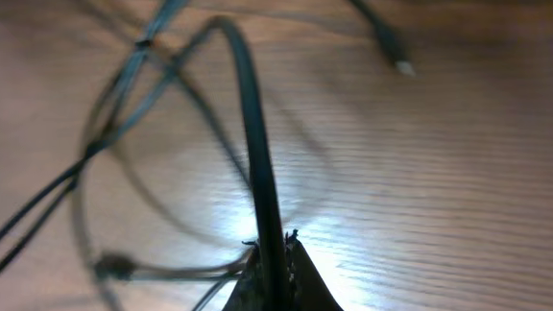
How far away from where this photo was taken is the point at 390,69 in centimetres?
16.8

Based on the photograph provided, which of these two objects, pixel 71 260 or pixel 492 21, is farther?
pixel 71 260

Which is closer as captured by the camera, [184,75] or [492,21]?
[492,21]

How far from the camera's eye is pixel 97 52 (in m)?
0.21

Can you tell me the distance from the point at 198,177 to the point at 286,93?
0.08 meters

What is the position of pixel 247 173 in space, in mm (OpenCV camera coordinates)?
(-18, 11, 194)

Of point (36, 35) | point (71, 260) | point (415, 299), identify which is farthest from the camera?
point (71, 260)

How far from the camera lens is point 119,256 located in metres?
0.23

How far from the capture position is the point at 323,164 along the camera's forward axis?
7.21 inches

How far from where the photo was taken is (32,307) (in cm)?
25.3

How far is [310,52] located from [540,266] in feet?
0.55

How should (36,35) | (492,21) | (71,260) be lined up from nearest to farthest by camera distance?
(492,21) < (36,35) < (71,260)

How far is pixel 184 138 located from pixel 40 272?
175 millimetres

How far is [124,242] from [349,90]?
18.7 cm

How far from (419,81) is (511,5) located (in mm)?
53

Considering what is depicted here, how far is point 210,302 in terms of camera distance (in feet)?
0.70

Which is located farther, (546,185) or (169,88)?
(169,88)

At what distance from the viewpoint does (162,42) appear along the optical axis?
0.638 feet

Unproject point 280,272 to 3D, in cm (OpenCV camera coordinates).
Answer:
(0.1, 2.9, 7.8)

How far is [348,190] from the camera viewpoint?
7.17 inches

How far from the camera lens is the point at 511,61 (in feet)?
0.51

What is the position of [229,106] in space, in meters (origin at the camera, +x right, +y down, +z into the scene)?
(-0.029, -0.030, 0.191)

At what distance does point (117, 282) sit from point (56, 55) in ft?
0.56
